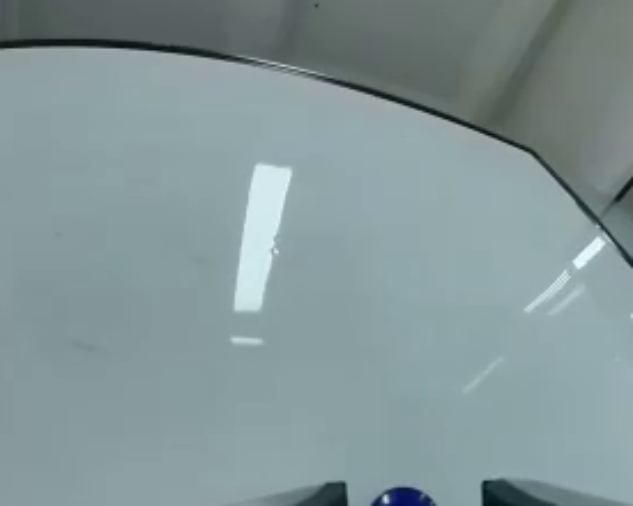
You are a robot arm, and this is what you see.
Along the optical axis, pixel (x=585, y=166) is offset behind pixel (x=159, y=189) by 154.5 cm.
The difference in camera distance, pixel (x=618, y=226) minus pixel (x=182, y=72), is 86.0 cm.
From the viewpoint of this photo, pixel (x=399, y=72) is 216.6 cm away.
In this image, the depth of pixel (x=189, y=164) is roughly 23.7 cm.
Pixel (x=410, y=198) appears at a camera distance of 27.7 cm.
